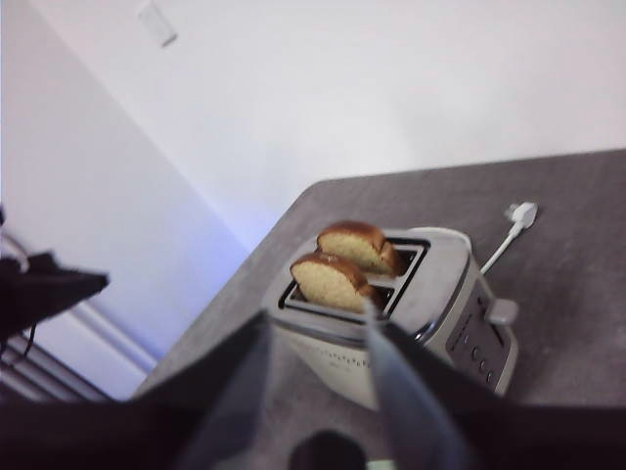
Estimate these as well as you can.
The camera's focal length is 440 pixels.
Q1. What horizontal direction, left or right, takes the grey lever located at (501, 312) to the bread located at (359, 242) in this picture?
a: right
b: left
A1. b

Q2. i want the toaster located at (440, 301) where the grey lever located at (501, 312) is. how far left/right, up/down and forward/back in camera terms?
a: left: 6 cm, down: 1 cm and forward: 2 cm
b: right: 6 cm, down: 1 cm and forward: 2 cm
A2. b

